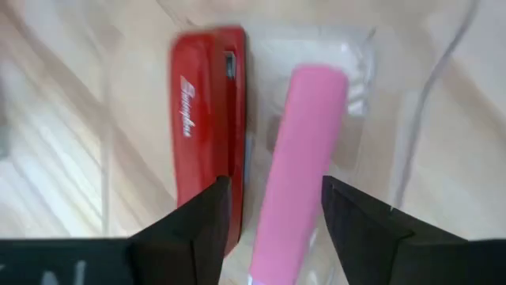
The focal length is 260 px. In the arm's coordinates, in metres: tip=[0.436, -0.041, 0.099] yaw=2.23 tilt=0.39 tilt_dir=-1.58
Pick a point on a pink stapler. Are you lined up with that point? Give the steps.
Pink stapler: at (300, 165)
Going straight down, the gripper lands at: (291, 174)
Gap right in the picture ≈ 0.004 m
Gap up in the picture ≈ 0.006 m
Picture right, in the arm's axes = (cos(yaw), sin(yaw)) = (cos(2.23), sin(2.23)) = (-0.612, 0.790)
Picture up, in the arm's axes = (-sin(yaw), cos(yaw)) = (-0.790, -0.612)
Move = gap right × picture right + gap up × picture up = 0.004 × (-0.612, 0.790) + 0.006 × (-0.790, -0.612) = (-0.007, -0.001) m
Goal = tip + move = (0.436, -0.041) + (-0.007, -0.001) = (0.429, -0.042) m
Length of the move = √((-0.007)² + (-0.001)²) = 0.007 m
Lined up (within 0.02 m)? 0.007 < 0.02, so yes
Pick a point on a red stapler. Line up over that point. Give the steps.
Red stapler: at (207, 135)
Going straight down, the gripper lands at: (291, 174)
Gap right in the picture ≈ -0.057 m
Gap up in the picture ≈ 0.019 m
Picture right, in the arm's axes = (cos(yaw), sin(yaw)) = (cos(2.23), sin(2.23)) = (-0.612, 0.790)
Picture up, in the arm's axes = (-sin(yaw), cos(yaw)) = (-0.790, -0.612)
Move = gap right × picture right + gap up × picture up = -0.057 × (-0.612, 0.790) + 0.019 × (-0.790, -0.612) = (0.020, -0.057) m
Goal = tip + move = (0.436, -0.041) + (0.020, -0.057) = (0.456, -0.098) m
Length of the move = √(0.020² + (-0.057)²) = 0.060 m
Already lined up (within 0.02 m)? 0.060 ≥ 0.02, so no
